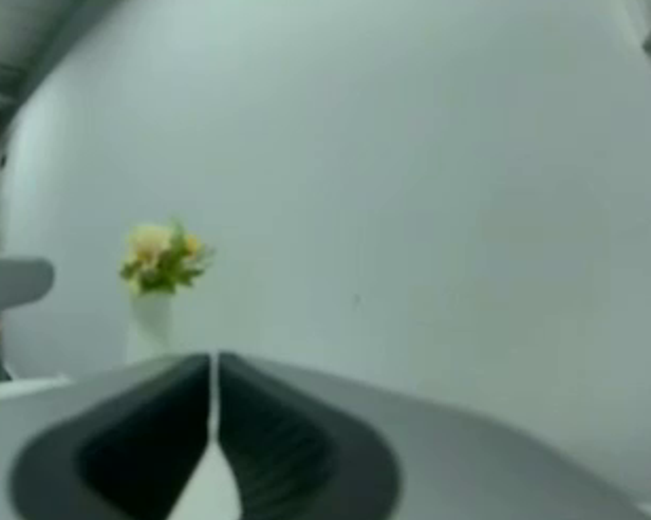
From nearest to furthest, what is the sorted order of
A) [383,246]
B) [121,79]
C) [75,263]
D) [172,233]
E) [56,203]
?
[172,233] → [383,246] → [121,79] → [75,263] → [56,203]

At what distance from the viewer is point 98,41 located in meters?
0.982

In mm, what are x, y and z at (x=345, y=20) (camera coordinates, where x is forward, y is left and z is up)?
(513, -67, 439)

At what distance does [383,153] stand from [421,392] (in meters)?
0.365

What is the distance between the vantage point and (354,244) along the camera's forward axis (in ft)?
1.755

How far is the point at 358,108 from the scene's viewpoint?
51.8cm

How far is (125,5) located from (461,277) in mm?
1517

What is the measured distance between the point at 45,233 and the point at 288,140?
1.461m

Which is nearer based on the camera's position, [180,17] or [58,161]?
[180,17]

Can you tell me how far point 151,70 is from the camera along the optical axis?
77.5 cm

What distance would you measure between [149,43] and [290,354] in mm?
1037

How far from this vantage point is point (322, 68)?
1.770 feet

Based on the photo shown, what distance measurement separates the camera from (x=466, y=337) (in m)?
0.469

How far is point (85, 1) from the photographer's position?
3.692 ft

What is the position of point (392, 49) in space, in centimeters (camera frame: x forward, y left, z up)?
(48.4, -13.3, 34.1)

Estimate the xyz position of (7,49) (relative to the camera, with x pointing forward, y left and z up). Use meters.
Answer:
(1.329, 2.470, 1.677)

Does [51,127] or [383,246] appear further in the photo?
[51,127]

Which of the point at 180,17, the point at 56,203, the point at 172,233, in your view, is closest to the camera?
the point at 172,233

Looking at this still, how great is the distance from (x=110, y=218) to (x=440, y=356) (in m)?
0.970

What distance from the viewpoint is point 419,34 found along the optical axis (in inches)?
18.25

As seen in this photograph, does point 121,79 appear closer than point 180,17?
No

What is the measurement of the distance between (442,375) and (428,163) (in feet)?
0.998

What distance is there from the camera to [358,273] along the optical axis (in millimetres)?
533
